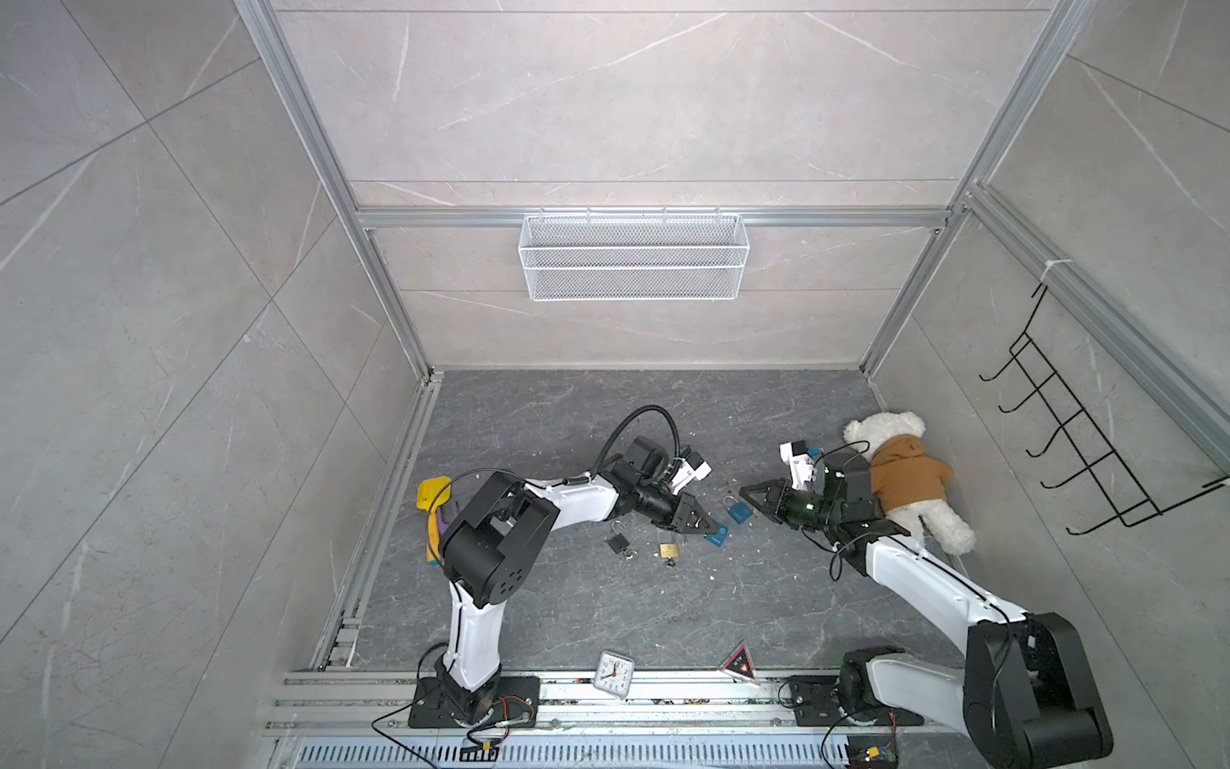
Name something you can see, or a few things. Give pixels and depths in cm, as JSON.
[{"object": "brass yellow padlock", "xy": [668, 550], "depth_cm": 91.1}, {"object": "black padlock with key", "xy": [619, 544], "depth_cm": 91.7}, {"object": "black wire hook rack", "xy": [1031, 397], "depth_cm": 76.1}]
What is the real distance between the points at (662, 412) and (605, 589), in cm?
34.9
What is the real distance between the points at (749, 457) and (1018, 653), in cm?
66.5
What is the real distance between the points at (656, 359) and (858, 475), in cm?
68.1
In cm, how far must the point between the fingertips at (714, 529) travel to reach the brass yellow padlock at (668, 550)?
11.6
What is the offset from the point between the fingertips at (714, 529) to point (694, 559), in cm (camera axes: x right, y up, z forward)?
-2.9, -7.2, 5.9
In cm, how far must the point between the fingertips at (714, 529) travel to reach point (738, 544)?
11.5
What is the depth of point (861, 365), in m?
1.275
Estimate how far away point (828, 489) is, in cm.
71.3
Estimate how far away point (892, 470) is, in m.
0.965
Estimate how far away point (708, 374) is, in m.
1.225
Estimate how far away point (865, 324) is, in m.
1.173
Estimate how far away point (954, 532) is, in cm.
90.4
